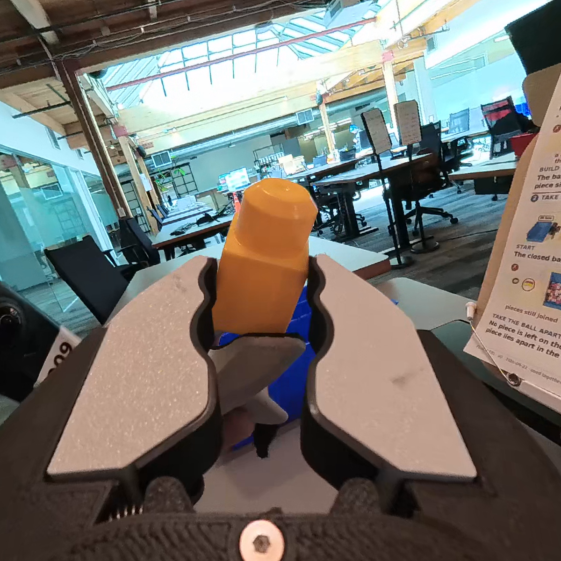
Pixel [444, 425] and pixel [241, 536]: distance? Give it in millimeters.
~42 mm.
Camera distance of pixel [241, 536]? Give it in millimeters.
~50 mm.
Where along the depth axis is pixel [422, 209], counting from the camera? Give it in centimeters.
~407.5 cm.
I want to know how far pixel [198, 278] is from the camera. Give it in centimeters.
~11.1 cm.
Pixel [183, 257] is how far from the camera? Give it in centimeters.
~187.3 cm.
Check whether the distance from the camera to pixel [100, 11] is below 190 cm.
No.
